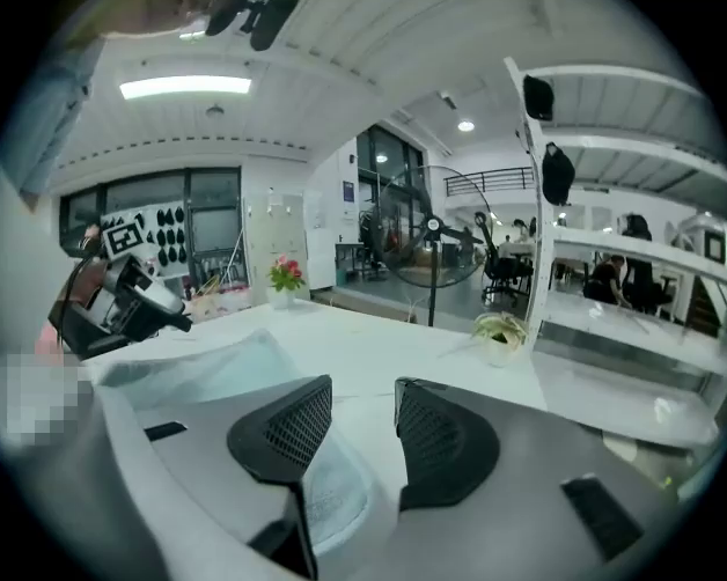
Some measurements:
What's the camera depth reading for the towel located at (212,369)? 21 centimeters.
Tell me the distance from the viewpoint to point (403,237). 111 centimeters.
What distance separates the towel located at (212,369) from point (213,250)? 318 centimeters.
Report the depth value at point (351,302). 235 centimeters.
